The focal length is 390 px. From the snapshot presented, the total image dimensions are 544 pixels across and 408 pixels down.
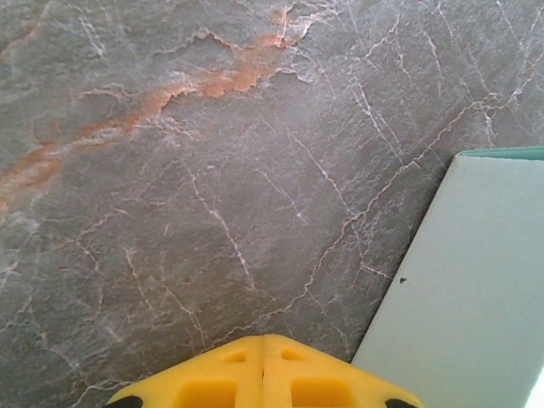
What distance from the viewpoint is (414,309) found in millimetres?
93

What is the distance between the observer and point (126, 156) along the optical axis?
0.252 ft

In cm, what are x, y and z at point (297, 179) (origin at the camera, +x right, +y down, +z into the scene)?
(0.6, -0.6, 9.2)

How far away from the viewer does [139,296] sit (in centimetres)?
8.1

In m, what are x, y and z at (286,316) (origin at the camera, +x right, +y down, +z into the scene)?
(0.003, 0.028, 0.095)

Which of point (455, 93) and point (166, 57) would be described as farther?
point (455, 93)

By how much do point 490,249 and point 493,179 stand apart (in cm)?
1.7

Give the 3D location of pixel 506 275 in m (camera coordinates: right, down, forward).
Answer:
(0.046, 0.014, 0.077)

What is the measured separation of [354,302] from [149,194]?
5.9cm

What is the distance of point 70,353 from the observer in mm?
77

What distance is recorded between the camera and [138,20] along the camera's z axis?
2.93 inches

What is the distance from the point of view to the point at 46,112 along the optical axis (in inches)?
2.77

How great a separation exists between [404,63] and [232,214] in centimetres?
5.7

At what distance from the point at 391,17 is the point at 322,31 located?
0.77 inches

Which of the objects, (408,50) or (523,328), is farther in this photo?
(408,50)

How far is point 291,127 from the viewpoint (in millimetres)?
89

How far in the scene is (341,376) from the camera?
0.232 feet

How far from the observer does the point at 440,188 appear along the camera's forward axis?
10.5cm

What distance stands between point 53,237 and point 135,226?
1.5cm

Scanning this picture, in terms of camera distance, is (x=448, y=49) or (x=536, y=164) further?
(x=448, y=49)

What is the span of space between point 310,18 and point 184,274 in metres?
0.063
